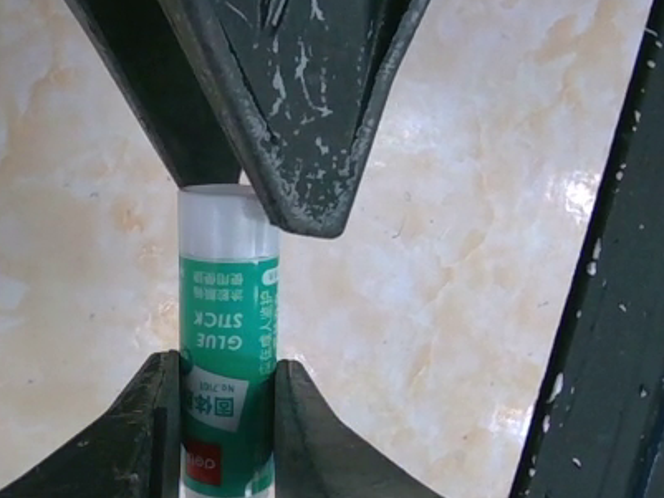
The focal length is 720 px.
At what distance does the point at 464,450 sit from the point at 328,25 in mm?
268

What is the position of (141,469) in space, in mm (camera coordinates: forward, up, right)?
(85, -27, -24)

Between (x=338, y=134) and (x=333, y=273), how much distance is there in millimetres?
199

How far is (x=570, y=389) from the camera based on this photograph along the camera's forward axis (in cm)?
35.8

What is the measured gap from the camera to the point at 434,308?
332 millimetres

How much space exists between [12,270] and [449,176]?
0.192 metres

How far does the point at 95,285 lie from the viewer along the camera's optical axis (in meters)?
0.276

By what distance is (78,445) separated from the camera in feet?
0.296

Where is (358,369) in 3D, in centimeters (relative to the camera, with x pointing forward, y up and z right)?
(31.8, -5.3, 1.1)

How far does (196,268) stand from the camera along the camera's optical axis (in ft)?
0.418

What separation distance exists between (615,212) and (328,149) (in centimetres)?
28.1

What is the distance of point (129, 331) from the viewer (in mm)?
281

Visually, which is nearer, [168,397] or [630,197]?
[168,397]

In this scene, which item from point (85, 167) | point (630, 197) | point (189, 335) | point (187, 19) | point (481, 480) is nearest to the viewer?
point (187, 19)

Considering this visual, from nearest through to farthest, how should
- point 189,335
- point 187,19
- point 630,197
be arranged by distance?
point 187,19
point 189,335
point 630,197

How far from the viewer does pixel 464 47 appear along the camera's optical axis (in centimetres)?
33.4

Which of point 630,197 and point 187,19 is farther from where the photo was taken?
point 630,197

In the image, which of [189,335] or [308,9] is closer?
[308,9]

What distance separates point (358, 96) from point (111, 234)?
0.187 meters

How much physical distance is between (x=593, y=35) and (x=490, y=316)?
14.0cm

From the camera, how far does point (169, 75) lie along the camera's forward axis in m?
0.140

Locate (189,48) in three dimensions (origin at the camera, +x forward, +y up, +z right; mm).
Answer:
(105, 29, -21)

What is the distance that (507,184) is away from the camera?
1.127 feet
